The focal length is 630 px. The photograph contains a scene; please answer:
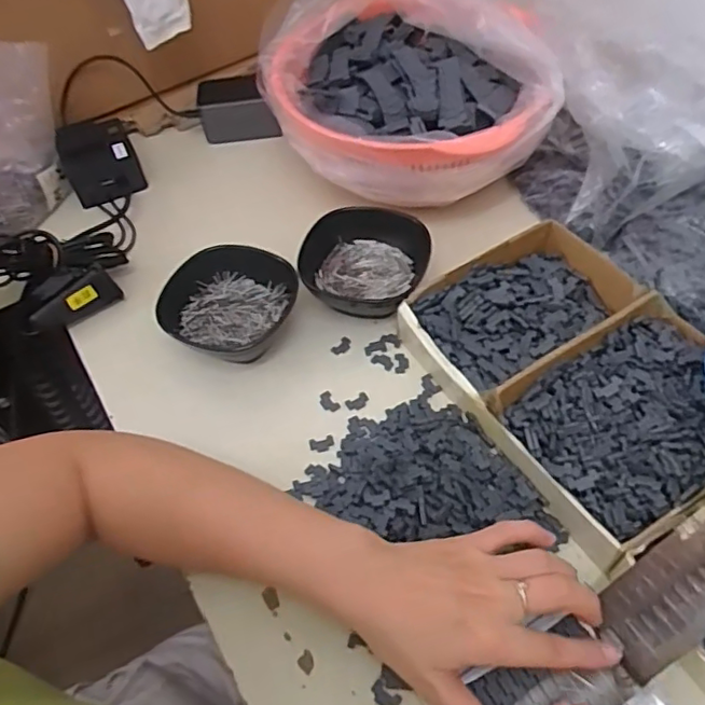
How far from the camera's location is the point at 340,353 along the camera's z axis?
20.83 inches

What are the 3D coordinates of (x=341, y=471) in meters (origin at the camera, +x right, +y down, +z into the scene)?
(-0.008, 0.087, 0.461)

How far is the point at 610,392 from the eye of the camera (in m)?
0.441

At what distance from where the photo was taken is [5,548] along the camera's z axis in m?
0.332

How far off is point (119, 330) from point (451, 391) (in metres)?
0.301

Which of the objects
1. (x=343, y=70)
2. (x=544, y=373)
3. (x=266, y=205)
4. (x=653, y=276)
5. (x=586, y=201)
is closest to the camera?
(x=544, y=373)

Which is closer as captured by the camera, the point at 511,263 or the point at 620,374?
the point at 620,374

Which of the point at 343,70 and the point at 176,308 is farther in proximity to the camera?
the point at 343,70

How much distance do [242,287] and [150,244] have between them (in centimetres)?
17.1

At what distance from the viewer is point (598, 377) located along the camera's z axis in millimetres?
445

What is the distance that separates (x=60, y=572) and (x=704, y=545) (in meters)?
0.998

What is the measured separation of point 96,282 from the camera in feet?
1.814

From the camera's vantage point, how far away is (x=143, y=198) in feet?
2.237

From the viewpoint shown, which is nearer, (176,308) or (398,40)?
(176,308)

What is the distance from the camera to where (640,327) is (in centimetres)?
46.6

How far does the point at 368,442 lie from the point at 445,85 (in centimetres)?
33.3

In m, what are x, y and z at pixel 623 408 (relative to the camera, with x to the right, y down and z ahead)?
(0.186, 0.038, 0.434)

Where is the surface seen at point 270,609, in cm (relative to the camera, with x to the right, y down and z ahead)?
(-5.4, 16.7, 41.0)

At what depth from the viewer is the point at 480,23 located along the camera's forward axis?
57.5 centimetres

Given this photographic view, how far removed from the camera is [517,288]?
52.5cm

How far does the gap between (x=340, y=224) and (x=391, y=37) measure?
22.2 cm

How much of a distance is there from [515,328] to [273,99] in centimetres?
29.9

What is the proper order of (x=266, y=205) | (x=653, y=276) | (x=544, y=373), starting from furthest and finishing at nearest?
(x=266, y=205), (x=653, y=276), (x=544, y=373)
